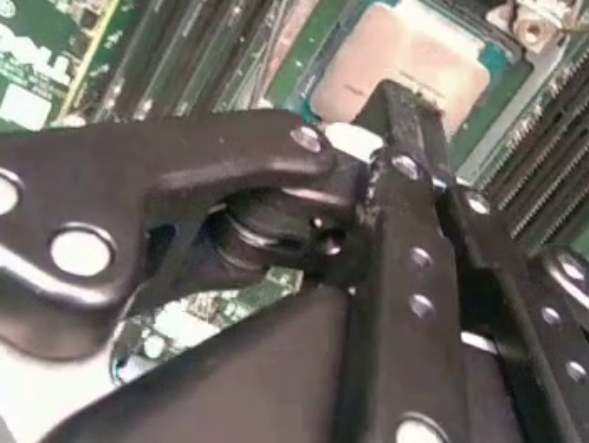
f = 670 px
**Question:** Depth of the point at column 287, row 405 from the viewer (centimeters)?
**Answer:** Its depth is about 7 cm.

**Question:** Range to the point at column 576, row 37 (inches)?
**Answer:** 8 in, roughly.

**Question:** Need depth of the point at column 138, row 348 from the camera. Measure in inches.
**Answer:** Roughly 10 in.

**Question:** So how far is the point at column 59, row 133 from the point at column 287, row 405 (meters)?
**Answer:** Roughly 0.04 m.

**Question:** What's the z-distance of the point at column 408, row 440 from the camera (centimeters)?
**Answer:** The point at column 408, row 440 sits about 6 cm away.

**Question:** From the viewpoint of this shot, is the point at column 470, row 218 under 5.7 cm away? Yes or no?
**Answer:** No

